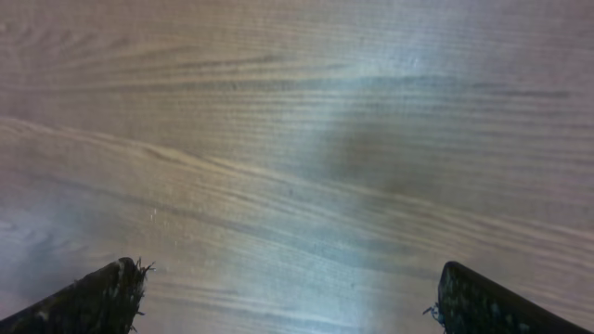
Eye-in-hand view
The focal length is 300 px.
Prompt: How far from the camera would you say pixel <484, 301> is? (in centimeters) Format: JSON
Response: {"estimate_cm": 7.3}

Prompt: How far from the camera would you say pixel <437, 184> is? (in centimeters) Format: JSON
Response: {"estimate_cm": 29.4}

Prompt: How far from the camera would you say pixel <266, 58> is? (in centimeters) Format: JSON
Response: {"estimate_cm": 31.3}

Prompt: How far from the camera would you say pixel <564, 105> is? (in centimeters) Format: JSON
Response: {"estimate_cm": 25.8}

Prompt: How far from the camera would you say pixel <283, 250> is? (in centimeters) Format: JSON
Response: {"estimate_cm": 34.8}

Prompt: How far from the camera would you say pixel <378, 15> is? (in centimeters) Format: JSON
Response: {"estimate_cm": 28.0}

